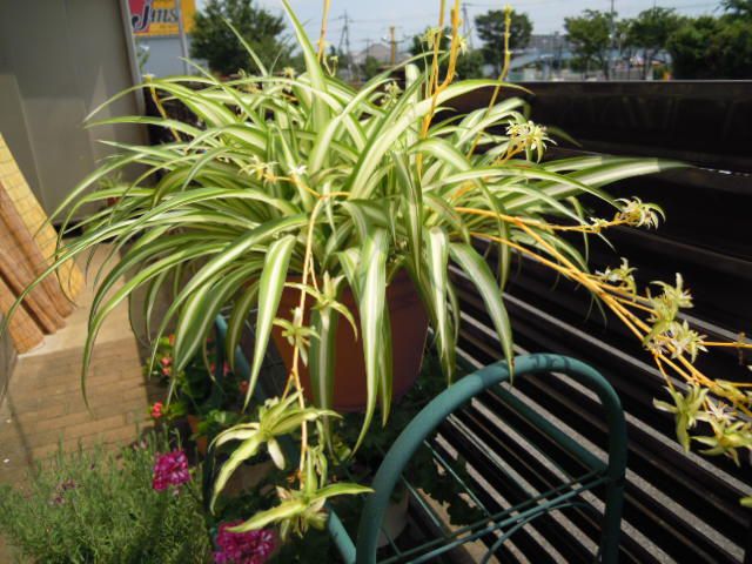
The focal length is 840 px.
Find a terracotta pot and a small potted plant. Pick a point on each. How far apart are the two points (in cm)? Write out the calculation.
Terracotta pot: pixel (353, 347), depth ≈ 113.3 cm
Small potted plant: pixel (196, 393), depth ≈ 204.6 cm
Difference across the image ≈ 44.7 cm
Depth difference = 204.6 − 113.3 = 91.3 cm
Distance = √(difference across the image² + depth difference²) = √(44.7² + 91.3²) = 101.7 cm
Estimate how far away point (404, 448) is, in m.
1.021
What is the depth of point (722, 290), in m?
1.162
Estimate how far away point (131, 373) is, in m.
2.463
